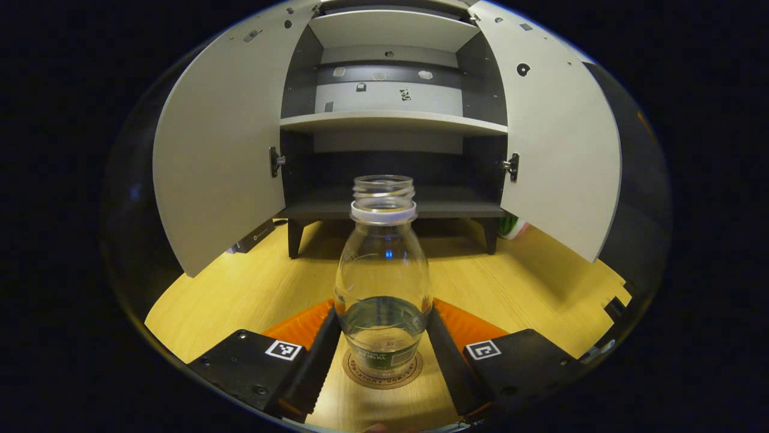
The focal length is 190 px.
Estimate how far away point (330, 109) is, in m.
0.489
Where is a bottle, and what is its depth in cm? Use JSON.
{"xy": [383, 282], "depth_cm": 9.2}
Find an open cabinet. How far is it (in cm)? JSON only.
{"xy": [391, 119], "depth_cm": 30.3}
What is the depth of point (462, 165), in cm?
51.9
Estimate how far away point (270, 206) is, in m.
0.284
